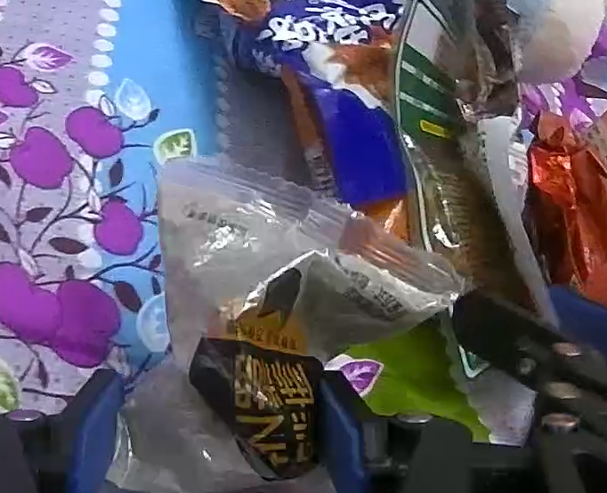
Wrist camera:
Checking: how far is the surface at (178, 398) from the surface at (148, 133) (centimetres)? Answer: About 12 cm, straight-line.
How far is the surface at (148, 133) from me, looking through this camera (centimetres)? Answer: About 23 cm from the camera.
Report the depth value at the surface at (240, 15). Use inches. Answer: Close to 10 in.
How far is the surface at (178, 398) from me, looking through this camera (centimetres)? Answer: The camera is 13 cm from the surface at (178, 398).
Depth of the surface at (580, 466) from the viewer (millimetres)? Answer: 88 mm.
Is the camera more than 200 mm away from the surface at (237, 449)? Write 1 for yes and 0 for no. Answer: 0
